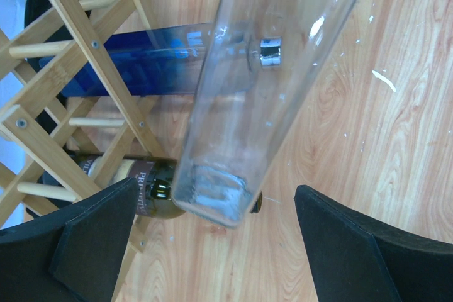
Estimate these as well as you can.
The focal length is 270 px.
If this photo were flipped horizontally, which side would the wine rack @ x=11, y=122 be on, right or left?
right

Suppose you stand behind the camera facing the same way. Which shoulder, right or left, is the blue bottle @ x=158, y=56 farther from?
right

